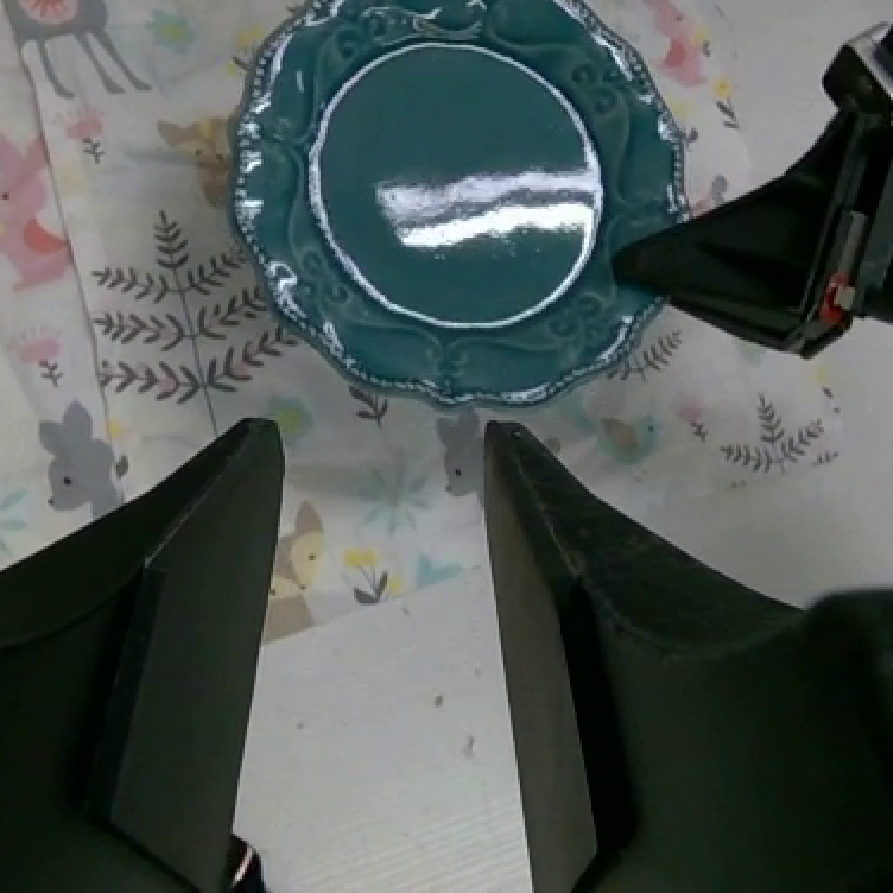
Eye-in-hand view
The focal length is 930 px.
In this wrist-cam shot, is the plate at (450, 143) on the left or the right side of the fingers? right
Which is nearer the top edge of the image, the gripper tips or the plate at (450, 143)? the plate at (450, 143)
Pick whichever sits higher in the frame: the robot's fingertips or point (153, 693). the robot's fingertips
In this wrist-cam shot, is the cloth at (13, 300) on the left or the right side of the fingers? left
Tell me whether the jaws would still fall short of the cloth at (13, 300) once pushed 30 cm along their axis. nope
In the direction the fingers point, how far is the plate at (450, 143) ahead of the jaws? around 0.241 m
